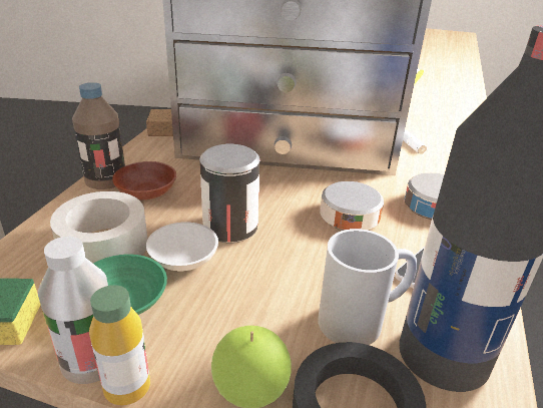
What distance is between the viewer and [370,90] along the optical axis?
716 millimetres

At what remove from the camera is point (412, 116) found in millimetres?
1015

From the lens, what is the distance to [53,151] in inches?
105.54

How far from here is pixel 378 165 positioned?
77.9cm

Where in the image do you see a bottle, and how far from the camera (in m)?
(493, 218), 0.355 m

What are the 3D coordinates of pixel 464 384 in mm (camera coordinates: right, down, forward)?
(176, 165, 447)

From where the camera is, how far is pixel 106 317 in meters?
0.372

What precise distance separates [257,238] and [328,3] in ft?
1.078

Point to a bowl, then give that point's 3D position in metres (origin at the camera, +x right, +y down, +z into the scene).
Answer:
(182, 246), at (-0.113, 0.054, 0.612)

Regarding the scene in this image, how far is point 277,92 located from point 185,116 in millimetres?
151

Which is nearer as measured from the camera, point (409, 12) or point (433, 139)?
point (409, 12)

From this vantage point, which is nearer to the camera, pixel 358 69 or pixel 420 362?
pixel 420 362

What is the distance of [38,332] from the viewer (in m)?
0.487

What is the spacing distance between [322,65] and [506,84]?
0.390 metres

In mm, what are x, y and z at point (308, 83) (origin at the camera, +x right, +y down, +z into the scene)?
(54, -177, 719)

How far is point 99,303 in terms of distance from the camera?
376 millimetres

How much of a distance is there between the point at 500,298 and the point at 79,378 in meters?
0.369

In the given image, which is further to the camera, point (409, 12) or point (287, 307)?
point (409, 12)

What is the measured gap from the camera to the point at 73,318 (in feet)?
1.293
